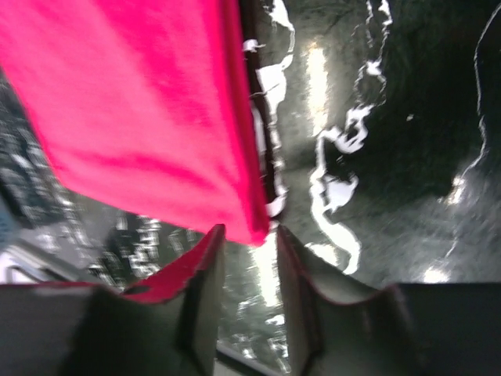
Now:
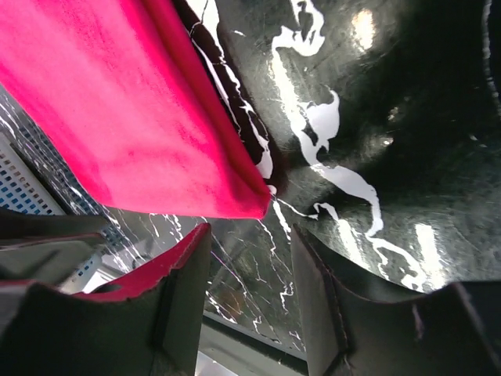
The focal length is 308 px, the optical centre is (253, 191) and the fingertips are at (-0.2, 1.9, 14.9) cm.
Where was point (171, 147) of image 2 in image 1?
[196, 172]
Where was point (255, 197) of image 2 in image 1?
[262, 229]
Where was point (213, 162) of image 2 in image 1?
[239, 198]
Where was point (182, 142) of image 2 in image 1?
[214, 175]
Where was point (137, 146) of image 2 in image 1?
[153, 159]
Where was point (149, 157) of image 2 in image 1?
[164, 171]
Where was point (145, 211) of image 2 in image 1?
[134, 211]
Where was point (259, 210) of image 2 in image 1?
[262, 239]
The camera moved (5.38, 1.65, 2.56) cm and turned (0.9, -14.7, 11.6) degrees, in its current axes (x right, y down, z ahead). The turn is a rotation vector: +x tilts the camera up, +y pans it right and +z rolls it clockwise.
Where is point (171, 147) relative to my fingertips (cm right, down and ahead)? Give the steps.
In image 1: (196, 172)
Lens distortion: small
With the camera's turn undone = (196, 172) rotated by (-0.9, 14.7, -11.6) degrees = (273, 181)
Parallax in x = 273 − 171 = 102 px
Pixels from centre = 273 − 253 = 20 px
Depth = (focal length × move right − pixels from centre × move ahead) ÷ parallax = (308 × 5.38 − 20 × 2.56) ÷ 102 = (1657.04 − 51.2) ÷ 102 = 1605.84 ÷ 102 = 15.7 cm
Right of the camera = (x − centre x) × depth ÷ focal length = (171 − 253) × 15.7 ÷ 308 = -4.2 cm
Down from the camera = (y − centre y) × depth ÷ focal length = (147 − 191) × 15.7 ÷ 308 = -2.2 cm
Offset = (right, down, depth) − fingertips = (-4.2, -2.2, 15.7) − (-0.2, 1.9, 14.9) = (-4.0, -4.1, 0.8) cm
Is that point where the fingertips would close? no
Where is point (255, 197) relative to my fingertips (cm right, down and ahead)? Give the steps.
In image 1: (262, 229)
Lens distortion: small
With the camera's turn undone = (262, 229) rotated by (-0.9, 14.7, -11.6) degrees = (352, 225)
Parallax in x = 352 − 255 = 97 px
Pixels from centre = 352 − 253 = 99 px
Depth = (focal length × move right − pixels from centre × move ahead) ÷ parallax = (308 × 5.38 − 99 × 2.56) ÷ 97 = (1657.04 − 253.44) ÷ 97 = 1403.6 ÷ 97 = 14.5 cm
Right of the camera = (x − centre x) × depth ÷ focal length = (255 − 253) × 14.5 ÷ 308 = 0.1 cm
Down from the camera = (y − centre y) × depth ÷ focal length = (197 − 191) × 14.5 ÷ 308 = 0.3 cm
Offset = (right, down, depth) − fingertips = (0.1, 0.3, 14.5) − (-0.2, 1.9, 14.9) = (0.3, -1.6, -0.4) cm
Is that point where the fingertips would close? maybe
